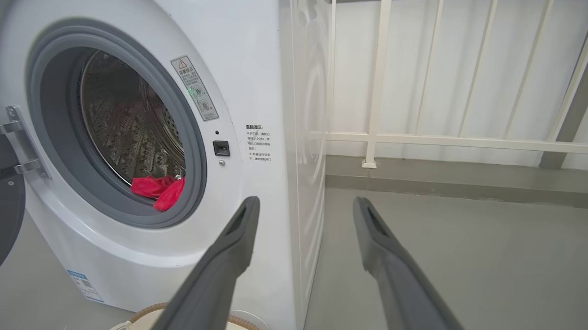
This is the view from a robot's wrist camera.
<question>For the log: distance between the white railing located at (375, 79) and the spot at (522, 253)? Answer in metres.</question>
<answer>0.744 metres</answer>
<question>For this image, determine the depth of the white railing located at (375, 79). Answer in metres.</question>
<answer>0.914 metres</answer>
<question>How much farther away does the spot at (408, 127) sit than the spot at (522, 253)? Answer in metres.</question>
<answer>0.360 metres</answer>
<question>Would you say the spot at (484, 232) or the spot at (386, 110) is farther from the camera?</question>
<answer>the spot at (386, 110)</answer>
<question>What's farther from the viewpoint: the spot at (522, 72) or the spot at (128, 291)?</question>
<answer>the spot at (522, 72)</answer>
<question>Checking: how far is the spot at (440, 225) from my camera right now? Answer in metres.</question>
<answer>0.804 metres</answer>
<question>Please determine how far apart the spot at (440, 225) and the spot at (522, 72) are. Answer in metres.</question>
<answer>0.710 metres</answer>
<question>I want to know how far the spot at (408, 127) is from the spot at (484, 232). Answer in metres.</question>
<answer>0.490 metres</answer>
